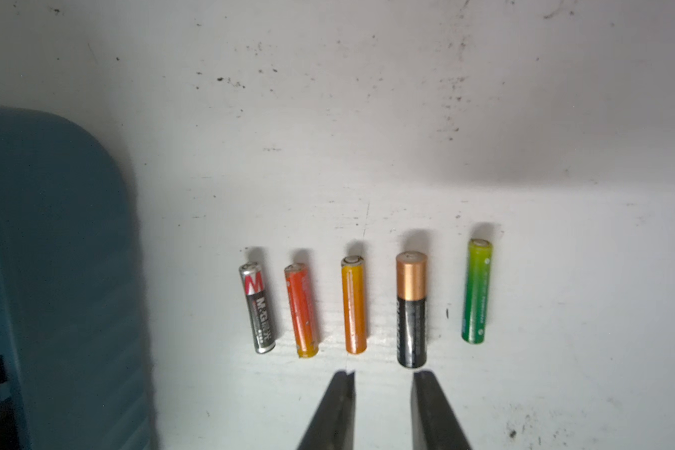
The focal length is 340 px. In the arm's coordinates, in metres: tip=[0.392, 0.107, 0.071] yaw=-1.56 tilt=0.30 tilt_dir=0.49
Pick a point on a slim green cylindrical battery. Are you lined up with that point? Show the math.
Slim green cylindrical battery: at (479, 246)
Spot straight below the gripper: (393, 296)
Error right in the picture ≈ 0.036 m
Error up in the picture ≈ 0.023 m
Picture right, in the arm's axes = (cos(yaw), sin(yaw)) = (cos(-1.56), sin(-1.56)) = (0.011, -1.000)
Picture up, in the arm's axes = (-sin(yaw), cos(yaw)) = (1.000, 0.011)
Move = error right * picture right + error up * picture up = 0.036 * (0.011, -1.000) + 0.023 * (1.000, 0.011) = (0.023, -0.036) m
Goal = tip + move = (0.392, 0.107) + (0.023, -0.036) = (0.415, 0.071) m
Distance to move = sqrt(0.023^2 + (-0.036)^2) = 0.043 m
Lined up (within 0.02 m)? 0.043 >= 0.02, so no
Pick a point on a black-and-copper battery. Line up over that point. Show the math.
Black-and-copper battery: at (412, 261)
Spot straight below the gripper: (393, 296)
Error right in the picture ≈ 0.008 m
Error up in the picture ≈ 0.017 m
Picture right, in the arm's axes = (cos(yaw), sin(yaw)) = (cos(-1.56), sin(-1.56)) = (0.011, -1.000)
Picture up, in the arm's axes = (-sin(yaw), cos(yaw)) = (1.000, 0.011)
Move = error right * picture right + error up * picture up = 0.008 * (0.011, -1.000) + 0.017 * (1.000, 0.011) = (0.017, -0.008) m
Goal = tip + move = (0.392, 0.107) + (0.017, -0.008) = (0.409, 0.099) m
Distance to move = sqrt(0.017^2 + (-0.008)^2) = 0.019 m
Lined up before the move (within 0.02 m)? 0.019 < 0.02, so yes
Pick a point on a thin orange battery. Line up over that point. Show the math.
Thin orange battery: at (295, 271)
Spot straight below the gripper: (393, 296)
Error right in the picture ≈ -0.045 m
Error up in the picture ≈ 0.007 m
Picture right, in the arm's axes = (cos(yaw), sin(yaw)) = (cos(-1.56), sin(-1.56)) = (0.011, -1.000)
Picture up, in the arm's axes = (-sin(yaw), cos(yaw)) = (1.000, 0.011)
Move = error right * picture right + error up * picture up = -0.045 * (0.011, -1.000) + 0.007 * (1.000, 0.011) = (0.007, 0.045) m
Goal = tip + move = (0.392, 0.107) + (0.007, 0.045) = (0.399, 0.152) m
Distance to move = sqrt(0.007^2 + 0.045^2) = 0.046 m
Lined up before the move (within 0.02 m)? 0.046 >= 0.02, so no
